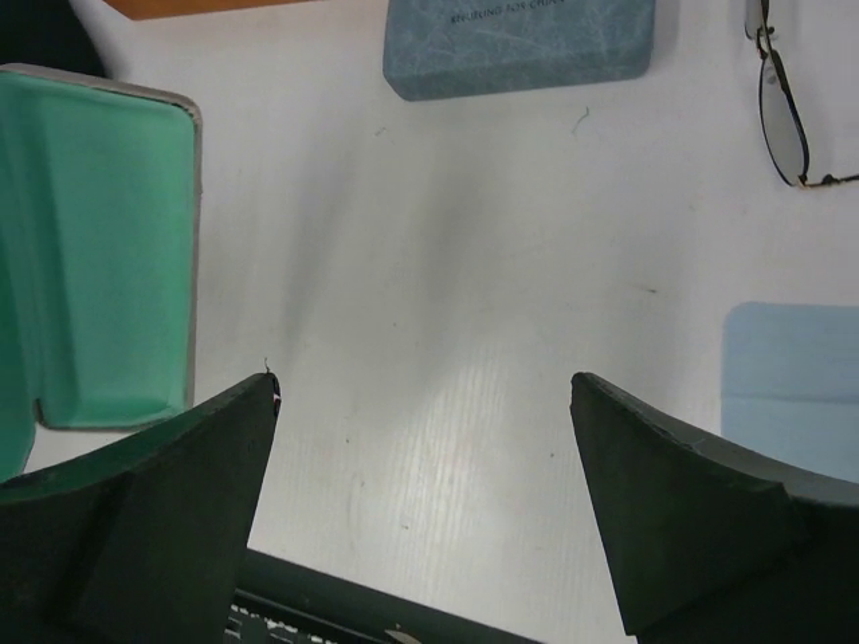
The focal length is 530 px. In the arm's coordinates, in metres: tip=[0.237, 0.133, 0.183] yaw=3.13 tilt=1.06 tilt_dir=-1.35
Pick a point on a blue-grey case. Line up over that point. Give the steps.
Blue-grey case: at (470, 47)
Spot straight below the gripper: (538, 384)
Gap right in the image ≈ -0.027 m
Gap up in the image ≈ 0.199 m
Image right, in the arm's axes = (cos(yaw), sin(yaw)) = (cos(3.13), sin(3.13)) = (-1.000, 0.012)
Image up, in the arm's axes = (-sin(yaw), cos(yaw)) = (-0.012, -1.000)
Move = gap right × image right + gap up × image up = -0.027 × (-1.000, 0.012) + 0.199 × (-0.012, -1.000) = (0.025, -0.199) m
Target = tip + move = (0.237, 0.133) + (0.025, -0.199) = (0.262, -0.066) m
Distance to move = √(0.025² + (-0.199)²) = 0.201 m
Lined up before moving (within 0.02 m)? 0.201 ≥ 0.02, so no
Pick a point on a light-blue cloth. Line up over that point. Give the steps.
Light-blue cloth: at (788, 354)
Spot straight below the gripper: (538, 384)
Gap right in the image ≈ 0.128 m
Gap up in the image ≈ 0.014 m
Image right, in the arm's axes = (cos(yaw), sin(yaw)) = (cos(3.13), sin(3.13)) = (-1.000, 0.012)
Image up, in the arm's axes = (-sin(yaw), cos(yaw)) = (-0.012, -1.000)
Move = gap right × image right + gap up × image up = 0.128 × (-1.000, 0.012) + 0.014 × (-0.012, -1.000) = (-0.128, -0.012) m
Target = tip + move = (0.237, 0.133) + (-0.128, -0.012) = (0.109, 0.121) m
Distance to move = √((-0.128)² + (-0.012)²) = 0.129 m
Lined up before moving (within 0.02 m)? 0.129 ≥ 0.02, so no
